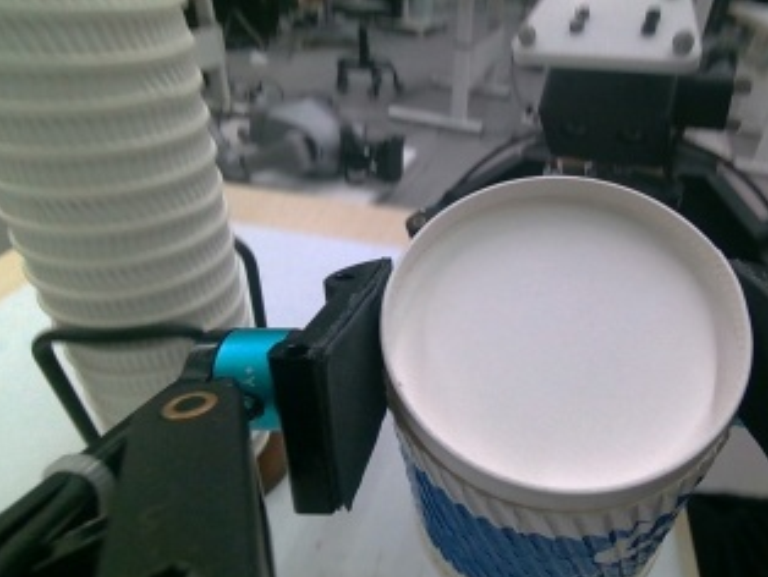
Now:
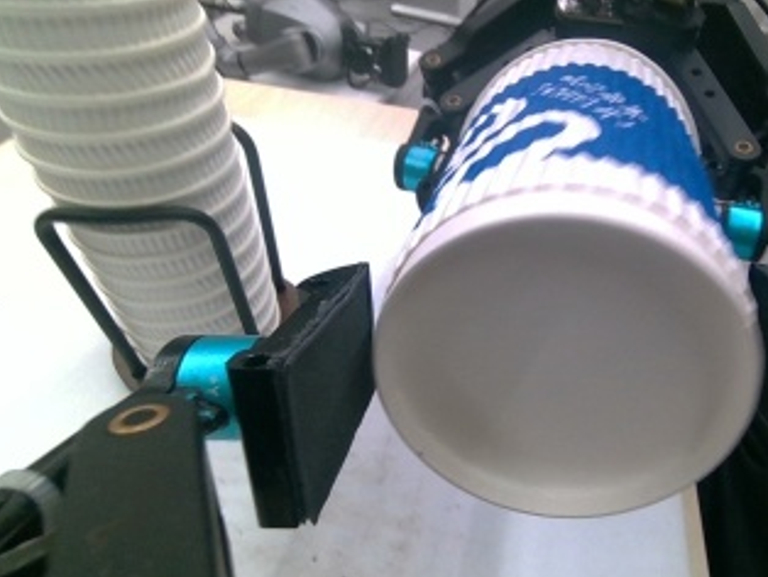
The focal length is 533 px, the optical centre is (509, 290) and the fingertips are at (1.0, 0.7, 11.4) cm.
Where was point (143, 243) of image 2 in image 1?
[138, 360]
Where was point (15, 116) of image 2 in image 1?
[28, 245]
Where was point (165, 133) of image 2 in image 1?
[169, 255]
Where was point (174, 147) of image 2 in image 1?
[177, 268]
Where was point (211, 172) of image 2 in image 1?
[211, 289]
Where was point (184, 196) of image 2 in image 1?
[183, 313]
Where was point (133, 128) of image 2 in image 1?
[139, 252]
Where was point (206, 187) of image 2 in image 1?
[206, 303]
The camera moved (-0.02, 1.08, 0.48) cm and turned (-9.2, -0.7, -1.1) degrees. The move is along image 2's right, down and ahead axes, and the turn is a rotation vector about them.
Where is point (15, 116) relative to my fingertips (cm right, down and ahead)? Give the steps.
Match in image 1: (28, 245)
Lens distortion: small, but the parallax is too slight for a reliable depth
Depth by eye ≈ 19.0 cm
Right of the camera ≈ -17.8 cm
Down from the camera ≈ -6.3 cm
From the fingertips = (right, down, depth) - fingertips = (-17.8, -6.3, 19.0) - (1.0, 0.7, 11.4) = (-18.8, -7.0, 7.6) cm
Between the fingers? no
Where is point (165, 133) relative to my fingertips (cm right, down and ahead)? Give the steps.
Match in image 1: (169, 255)
Lens distortion: small, but the parallax is too slight for a reliable depth
Depth by eye ≈ 20.6 cm
Right of the camera ≈ -13.5 cm
Down from the camera ≈ -6.2 cm
From the fingertips = (right, down, depth) - fingertips = (-13.5, -6.2, 20.6) - (1.0, 0.7, 11.4) = (-14.5, -6.9, 9.2) cm
Between the fingers? no
